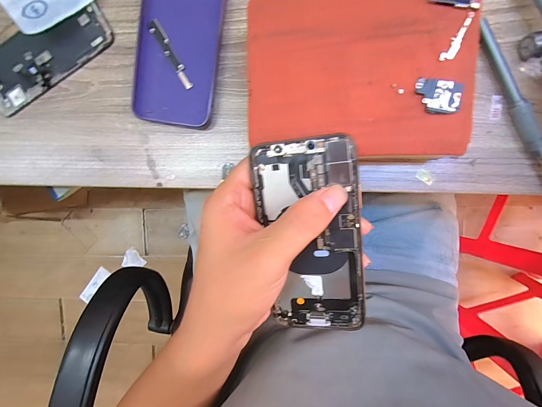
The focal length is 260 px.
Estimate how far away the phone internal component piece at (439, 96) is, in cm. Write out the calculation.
Edge pixels: (415, 91), (463, 91)
Real size ≈ 3.4 cm
Apparent size = 463 - 415 = 48 px
Depth = focal length · real size / apparent size = 260 · 3.4 / 48 = 18.4 cm
